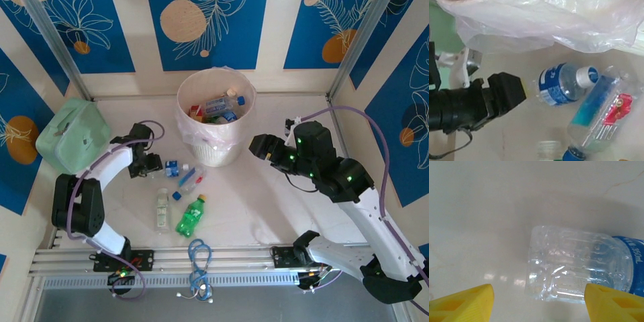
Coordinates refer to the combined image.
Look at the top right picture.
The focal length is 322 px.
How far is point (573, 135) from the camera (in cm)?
46.0
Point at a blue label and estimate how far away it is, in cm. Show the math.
Location: (552, 87)
Edges: (550, 69), (559, 103)
Span in the image = √((559 - 550)² + (103 - 69)²) = 35 px
Physical span ≈ 5.7 cm
Distance from the camera = focal length × physical span / span in the image = 322 × 5.7 / 35 = 52.4 cm
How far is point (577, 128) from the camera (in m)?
0.46
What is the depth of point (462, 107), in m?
0.43
